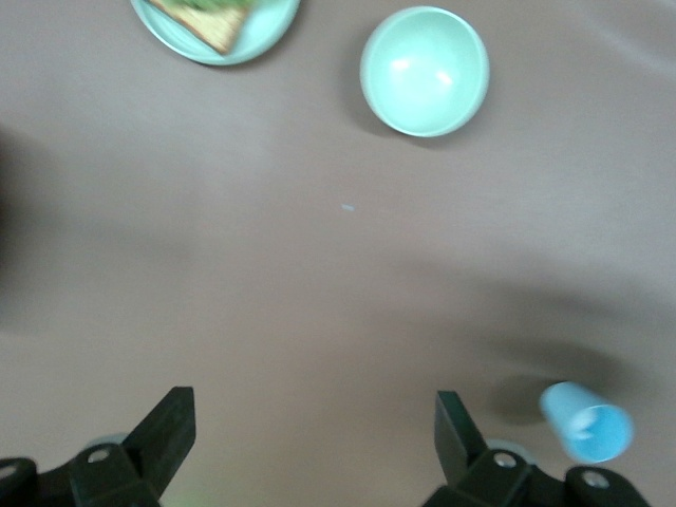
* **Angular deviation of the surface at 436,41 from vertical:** 57 deg
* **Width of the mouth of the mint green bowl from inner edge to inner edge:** 0.127 meters
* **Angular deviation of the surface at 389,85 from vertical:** 71 deg
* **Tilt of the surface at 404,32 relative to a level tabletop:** 42 deg
